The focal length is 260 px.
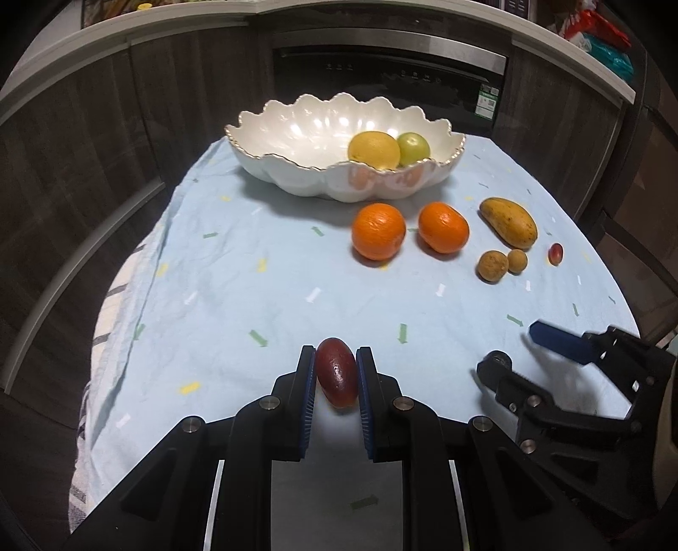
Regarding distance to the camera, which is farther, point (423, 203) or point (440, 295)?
point (423, 203)

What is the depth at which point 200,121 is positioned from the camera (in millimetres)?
455

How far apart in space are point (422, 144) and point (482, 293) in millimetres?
193

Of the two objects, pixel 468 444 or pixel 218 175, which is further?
pixel 218 175

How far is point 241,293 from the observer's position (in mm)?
181

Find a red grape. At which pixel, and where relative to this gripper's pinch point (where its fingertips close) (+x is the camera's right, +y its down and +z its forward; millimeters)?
(337, 377), offset (1, 3, -24)

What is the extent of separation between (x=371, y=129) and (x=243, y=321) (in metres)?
0.345

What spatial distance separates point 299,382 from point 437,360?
0.101 m

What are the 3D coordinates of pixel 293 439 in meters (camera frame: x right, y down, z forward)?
(-0.012, 0.043, 0.064)

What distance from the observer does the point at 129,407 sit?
119mm

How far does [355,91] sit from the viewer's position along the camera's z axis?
51.0 cm

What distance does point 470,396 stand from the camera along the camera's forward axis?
0.445 feet

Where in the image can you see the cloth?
[237, 271]

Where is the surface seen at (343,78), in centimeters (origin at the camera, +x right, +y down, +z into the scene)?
(1.9, -52.1, 49.3)

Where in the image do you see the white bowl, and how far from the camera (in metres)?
[297, 170], 0.188 metres

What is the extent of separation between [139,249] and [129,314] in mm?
92

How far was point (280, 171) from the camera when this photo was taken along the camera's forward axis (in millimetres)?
193

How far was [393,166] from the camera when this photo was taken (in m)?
0.258

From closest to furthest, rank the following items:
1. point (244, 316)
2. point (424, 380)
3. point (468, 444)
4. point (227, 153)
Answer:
point (468, 444) → point (424, 380) → point (244, 316) → point (227, 153)

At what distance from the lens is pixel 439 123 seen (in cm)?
28.6
